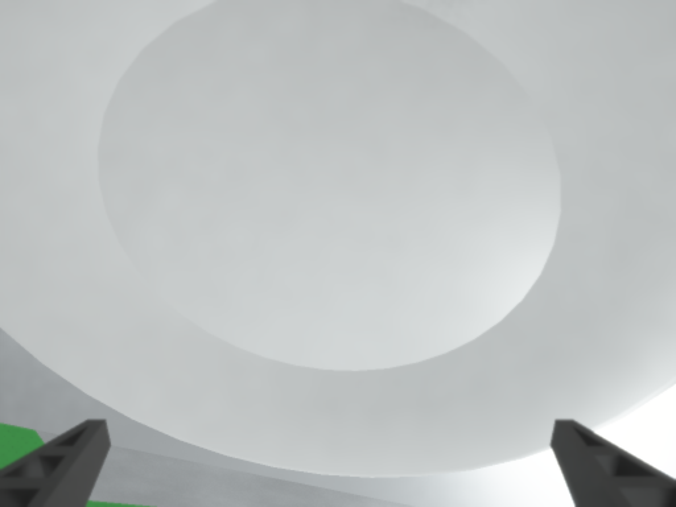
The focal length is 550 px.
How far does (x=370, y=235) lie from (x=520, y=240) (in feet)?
0.149

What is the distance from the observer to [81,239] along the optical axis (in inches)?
7.12

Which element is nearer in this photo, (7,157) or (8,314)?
(7,157)

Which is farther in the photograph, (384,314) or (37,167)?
(384,314)

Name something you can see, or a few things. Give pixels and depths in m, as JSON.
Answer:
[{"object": "plate", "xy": [343, 219], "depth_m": 0.168}]

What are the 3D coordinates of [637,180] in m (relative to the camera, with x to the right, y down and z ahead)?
(0.077, -0.019, 0.141)

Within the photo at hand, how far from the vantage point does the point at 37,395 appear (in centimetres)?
26.0

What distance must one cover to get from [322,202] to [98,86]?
0.069 metres

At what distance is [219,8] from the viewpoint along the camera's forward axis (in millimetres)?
131

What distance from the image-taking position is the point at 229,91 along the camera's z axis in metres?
0.145

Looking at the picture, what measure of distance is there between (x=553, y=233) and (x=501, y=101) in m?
0.046

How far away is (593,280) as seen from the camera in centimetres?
16.6

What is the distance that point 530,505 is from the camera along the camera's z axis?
10.80 inches

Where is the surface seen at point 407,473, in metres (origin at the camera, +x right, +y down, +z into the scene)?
(0.029, 0.092, 0.229)

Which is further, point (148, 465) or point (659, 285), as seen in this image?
point (148, 465)

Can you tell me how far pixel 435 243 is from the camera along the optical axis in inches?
6.67

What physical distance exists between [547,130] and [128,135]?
0.378 feet

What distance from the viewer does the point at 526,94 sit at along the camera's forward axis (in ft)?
0.447
